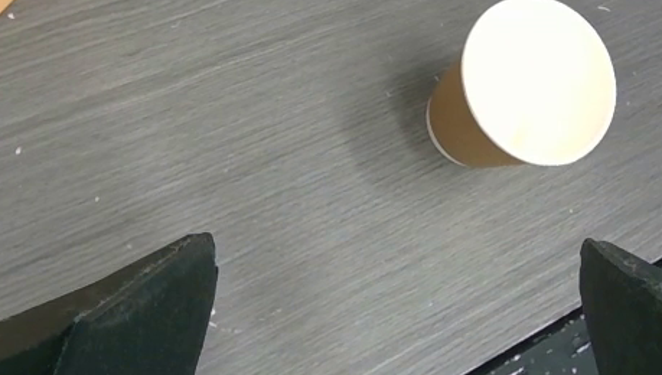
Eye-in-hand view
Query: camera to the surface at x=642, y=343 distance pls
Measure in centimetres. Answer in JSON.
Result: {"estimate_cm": 10.5}
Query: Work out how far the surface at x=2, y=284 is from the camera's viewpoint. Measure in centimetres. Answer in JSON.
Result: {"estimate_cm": 33.3}
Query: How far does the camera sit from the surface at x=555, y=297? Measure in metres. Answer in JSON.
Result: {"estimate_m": 0.388}
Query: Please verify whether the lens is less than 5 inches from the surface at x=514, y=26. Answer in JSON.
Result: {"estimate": false}
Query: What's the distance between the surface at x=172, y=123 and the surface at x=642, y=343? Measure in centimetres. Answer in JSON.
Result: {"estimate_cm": 29.7}
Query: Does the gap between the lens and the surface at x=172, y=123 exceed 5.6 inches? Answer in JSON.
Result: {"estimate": true}
